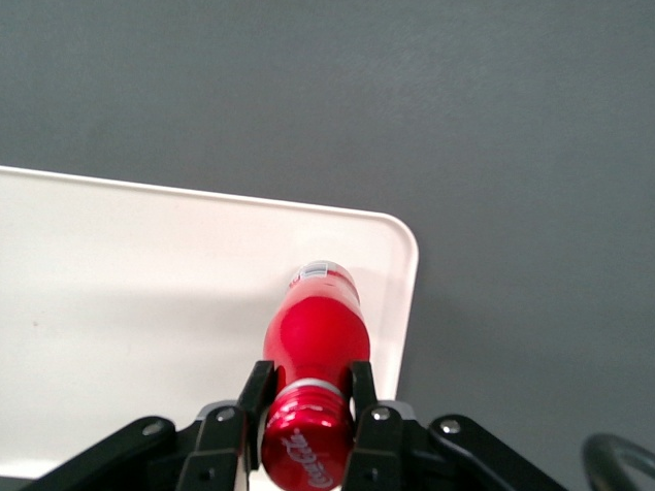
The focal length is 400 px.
Question: What is the direct line distance between the coke bottle near [313, 344] and the tray near [122, 288]? Tell me briefly.
Answer: Close to 9.4 inches.

Question: camera to the coke bottle near [313, 344] distance pls
Tell me briefly.
Answer: Approximately 5.9 inches.

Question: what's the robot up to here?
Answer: It looks like it's picking up a bottle from a tray or placing it there.

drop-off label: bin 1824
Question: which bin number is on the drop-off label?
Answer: bin 1824

Question: Estimate depth: the spot at pixel [293, 295]. Tell me briefly.
Answer: Maybe 7.6 inches.

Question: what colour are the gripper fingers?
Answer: The gripper fingers are black.

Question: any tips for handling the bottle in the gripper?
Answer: Keep a firm but gentle grip so it doesn't slip or get crushed.

